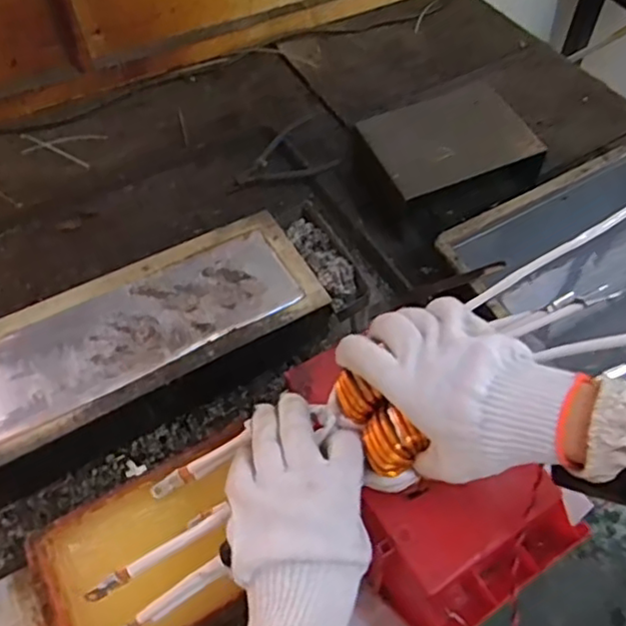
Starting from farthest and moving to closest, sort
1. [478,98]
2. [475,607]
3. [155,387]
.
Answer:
[478,98]
[155,387]
[475,607]

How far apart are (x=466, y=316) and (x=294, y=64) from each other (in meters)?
0.720

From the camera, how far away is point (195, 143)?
2.826 ft

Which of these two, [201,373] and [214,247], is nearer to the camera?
[201,373]

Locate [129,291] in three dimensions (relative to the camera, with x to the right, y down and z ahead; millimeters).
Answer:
(-176, -22, 630)

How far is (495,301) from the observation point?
2.137 feet

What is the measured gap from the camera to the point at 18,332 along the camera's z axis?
0.609 metres

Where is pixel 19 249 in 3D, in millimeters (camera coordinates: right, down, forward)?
(-343, -76, 771)

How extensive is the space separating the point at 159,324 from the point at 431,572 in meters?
0.324

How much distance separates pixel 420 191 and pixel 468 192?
9.1 centimetres

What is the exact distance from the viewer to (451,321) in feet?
1.394

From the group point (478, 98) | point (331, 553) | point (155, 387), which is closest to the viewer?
point (331, 553)

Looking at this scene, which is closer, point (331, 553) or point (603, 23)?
point (331, 553)

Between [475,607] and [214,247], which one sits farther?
[214,247]

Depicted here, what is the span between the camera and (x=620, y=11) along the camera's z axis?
4.165ft

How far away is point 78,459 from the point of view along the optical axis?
0.625m

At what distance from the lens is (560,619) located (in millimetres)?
1243

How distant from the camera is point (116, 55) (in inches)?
36.74

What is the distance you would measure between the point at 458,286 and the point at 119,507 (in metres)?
0.380

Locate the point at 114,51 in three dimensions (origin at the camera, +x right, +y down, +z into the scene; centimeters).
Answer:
(-29.2, -38.7, 92.9)

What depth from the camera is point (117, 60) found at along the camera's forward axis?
3.078 ft

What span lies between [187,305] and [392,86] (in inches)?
21.80

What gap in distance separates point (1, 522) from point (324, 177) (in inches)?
19.75
